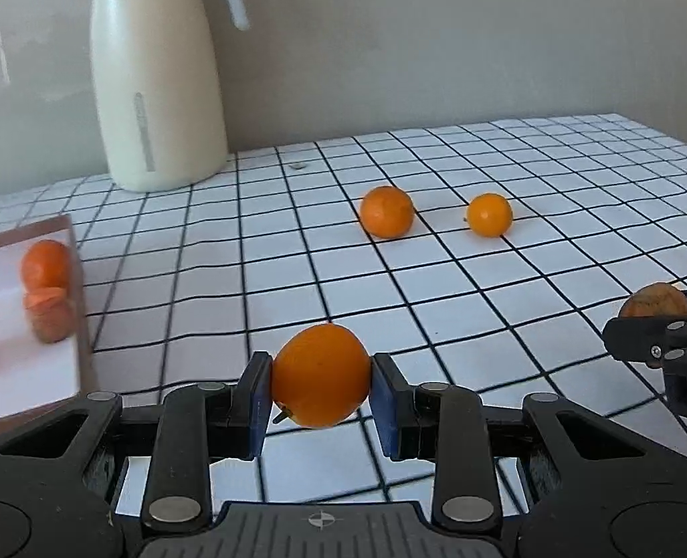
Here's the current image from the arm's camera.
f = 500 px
**Question:** So is the point at (441, 248) further from the camera than 0.2 m, would you say? Answer yes or no.
**Answer:** Yes

**Question:** camera to the point at (124, 348) distance pls
Measure in m. No need to be exact.
**Answer:** 0.27 m

**Question:** What's the 3D distance the point at (599, 269) to the point at (457, 484)? Measure in m. No need to be exact.
**Answer:** 0.29 m

**Question:** Is distance camera to the point at (522, 38) smaller than 0.32 m? Answer yes or no.
**Answer:** No

**Question:** Estimate the camera's range to the point at (599, 269). Measure in m. No need to be exact.
**Answer:** 0.31 m

**Question:** The point at (457, 484) nearer to the lens than the point at (255, 419)? Answer yes or no.
**Answer:** Yes

**Question:** What's the z-distance of the point at (23, 144) from the camera? Measure in m. No need to be exact.
**Answer:** 0.53 m

